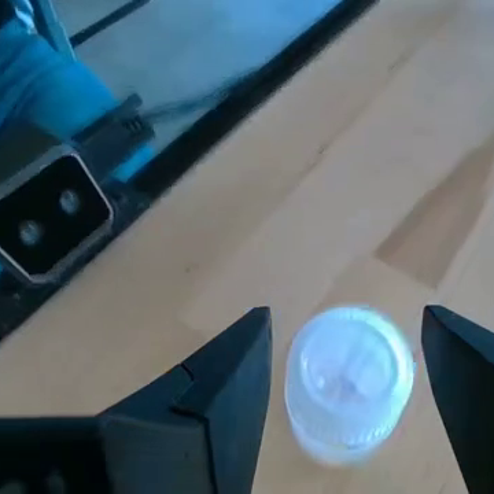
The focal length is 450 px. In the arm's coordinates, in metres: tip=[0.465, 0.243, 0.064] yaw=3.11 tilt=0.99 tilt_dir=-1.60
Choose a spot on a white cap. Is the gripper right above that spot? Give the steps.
White cap: at (350, 358)
Spot straight below the gripper: (353, 331)
Offset right in the image ≈ -0.001 m
Offset up in the image ≈ -0.007 m
Image right, in the arm's axes = (cos(yaw), sin(yaw)) = (cos(3.11), sin(3.11)) = (-1.000, 0.032)
Image up, in the arm's axes = (-sin(yaw), cos(yaw)) = (-0.032, -1.000)
Move = offset right * image right + offset up * image up = -0.001 * (-1.000, 0.032) + (-0.007) * (-0.032, -1.000) = (0.001, 0.007) m
New position = tip + move = (0.465, 0.243) + (0.001, 0.007) = (0.466, 0.250) m
Length of the move = sqrt(0.001^2 + 0.007^2) = 0.007 m
Lined up (within 0.02 m)? 0.007 < 0.02, so yes
